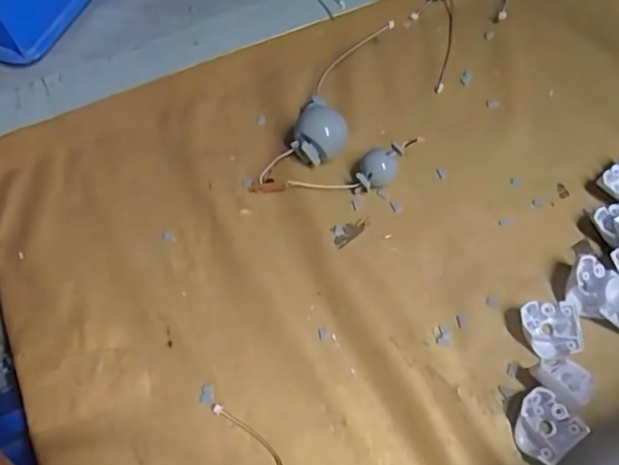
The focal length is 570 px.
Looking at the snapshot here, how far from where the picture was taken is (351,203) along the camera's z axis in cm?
38.3

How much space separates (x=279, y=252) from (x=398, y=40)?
0.21 metres

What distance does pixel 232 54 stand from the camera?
0.45 m

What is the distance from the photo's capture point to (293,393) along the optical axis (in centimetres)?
32.8

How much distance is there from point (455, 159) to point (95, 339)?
26.5cm

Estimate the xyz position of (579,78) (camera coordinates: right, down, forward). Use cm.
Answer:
(20.4, -11.7, 43.5)

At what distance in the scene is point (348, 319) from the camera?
1.128ft

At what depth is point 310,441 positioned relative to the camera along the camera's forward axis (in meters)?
0.31

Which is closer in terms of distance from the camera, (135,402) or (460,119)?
(135,402)

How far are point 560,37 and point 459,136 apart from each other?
0.14m

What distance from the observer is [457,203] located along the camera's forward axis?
384 mm

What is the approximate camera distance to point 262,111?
431 mm

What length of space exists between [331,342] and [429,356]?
57 millimetres

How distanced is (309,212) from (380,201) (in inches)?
1.92

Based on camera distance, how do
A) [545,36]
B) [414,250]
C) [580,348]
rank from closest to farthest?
[580,348]
[414,250]
[545,36]

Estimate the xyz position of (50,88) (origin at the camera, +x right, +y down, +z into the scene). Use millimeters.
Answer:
(-207, -115, 459)

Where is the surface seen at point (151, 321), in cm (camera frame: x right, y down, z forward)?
(-9.7, 5.5, 35.5)

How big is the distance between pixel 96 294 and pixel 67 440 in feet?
0.29

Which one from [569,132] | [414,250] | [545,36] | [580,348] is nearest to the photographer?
[580,348]

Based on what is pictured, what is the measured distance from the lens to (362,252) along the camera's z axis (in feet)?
1.20

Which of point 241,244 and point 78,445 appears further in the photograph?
point 241,244

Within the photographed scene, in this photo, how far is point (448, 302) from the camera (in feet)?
1.15
